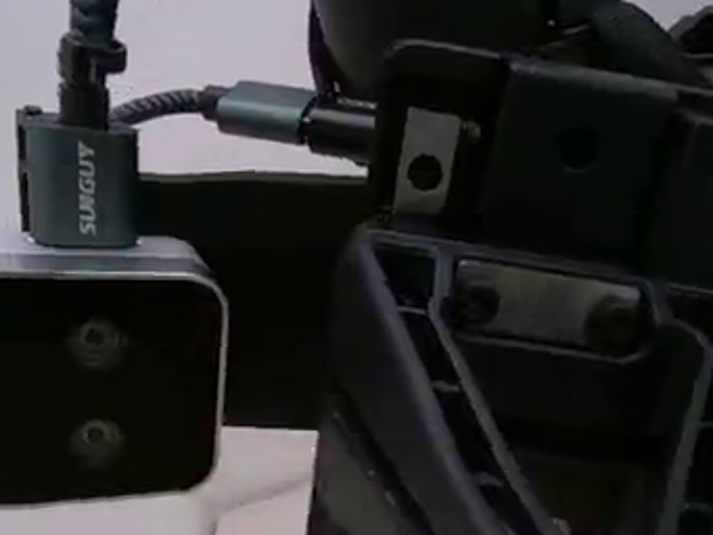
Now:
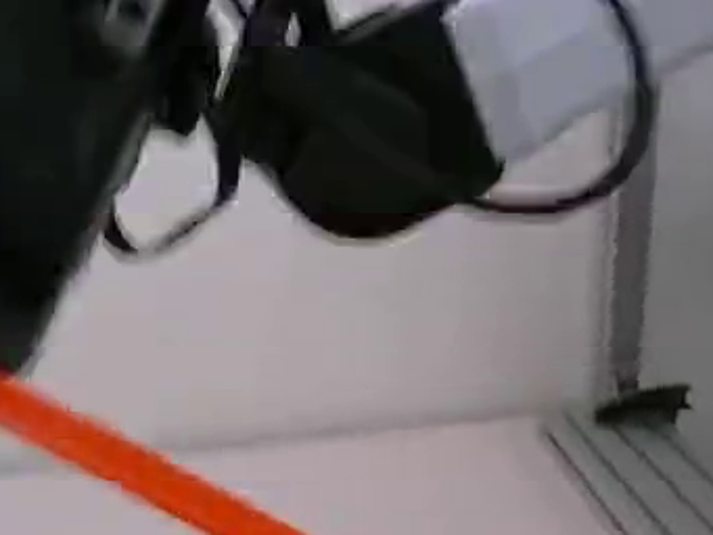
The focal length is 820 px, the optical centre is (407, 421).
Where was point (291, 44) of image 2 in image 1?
moved
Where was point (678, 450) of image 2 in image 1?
out of view
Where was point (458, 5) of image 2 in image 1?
moved
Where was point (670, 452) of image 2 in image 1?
out of view
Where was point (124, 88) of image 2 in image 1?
moved
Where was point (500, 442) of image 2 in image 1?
out of view
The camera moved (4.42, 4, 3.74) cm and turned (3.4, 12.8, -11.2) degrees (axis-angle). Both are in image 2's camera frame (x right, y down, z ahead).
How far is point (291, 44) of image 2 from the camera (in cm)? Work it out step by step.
Match in image 1: it moved, so can't triangulate
Depth by eye ≈ 22.3 cm
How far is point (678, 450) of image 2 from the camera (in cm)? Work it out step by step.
Match in image 1: out of view, so can't triangulate
Depth by eye ≈ 83.8 cm
